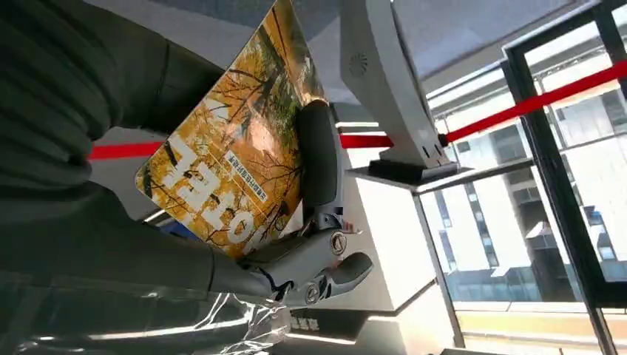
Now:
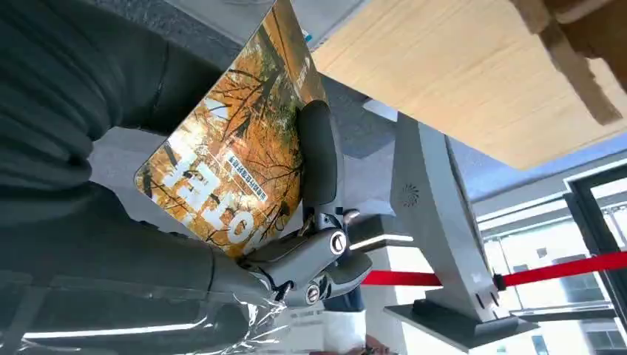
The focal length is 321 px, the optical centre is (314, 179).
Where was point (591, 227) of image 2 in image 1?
[524, 95]
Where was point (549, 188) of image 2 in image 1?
[489, 58]
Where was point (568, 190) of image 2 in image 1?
[505, 57]
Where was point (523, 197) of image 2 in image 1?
[465, 69]
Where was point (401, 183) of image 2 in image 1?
[350, 54]
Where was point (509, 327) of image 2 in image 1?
[450, 171]
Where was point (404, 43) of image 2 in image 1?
out of view
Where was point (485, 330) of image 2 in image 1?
[430, 173]
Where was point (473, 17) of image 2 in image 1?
out of view
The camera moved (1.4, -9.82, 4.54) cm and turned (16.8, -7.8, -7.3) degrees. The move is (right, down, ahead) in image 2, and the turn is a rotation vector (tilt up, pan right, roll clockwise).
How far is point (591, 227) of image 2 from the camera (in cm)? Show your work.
In image 1: (524, 95)
Lens distortion: small
With the camera's turn undone = (524, 95) rotated by (-16.8, 7.8, 7.3) degrees = (591, 219)
Disparity in y = 219 - 227 = -8 px, too small to triangulate
Depth by eye ~ 260.3 cm
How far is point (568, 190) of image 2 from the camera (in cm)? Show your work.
In image 1: (505, 57)
Lens distortion: small
With the camera's turn undone = (505, 57) rotated by (-16.8, 7.8, 7.3) degrees = (565, 178)
Disparity in y = 178 - 190 = -12 px
Pixels from centre = 178 - 179 = -1 px
Depth = (focal length * move down - pixels from centre * move ahead) / disparity = (321 * (-9.82) - (-1) * 4.54) / (-12) = (-3152.22 - (-4.54)) / (-12) = -3147.68 / (-12) = 262.3 cm
